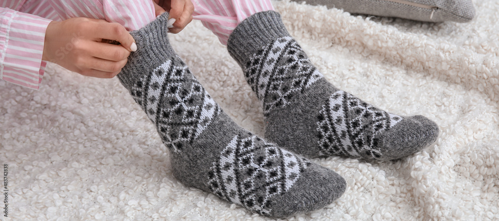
Q: What's the range from the camera to the gray knitted sock near x=317, y=101?
A: 31.6 inches
Q: What's the range from the camera to pixel x=38, y=111?
A: 35.6 inches
Q: What's the range from the camera to pixel x=349, y=6?
A: 42.6 inches
Q: What's the range from the camera to pixel x=188, y=52?
A: 40.2 inches
Q: What's the range from the camera to pixel x=495, y=73?
A: 34.9 inches
Q: From the gray knitted sock near x=317, y=101, how far is pixel x=349, y=6?
A: 13.5 inches
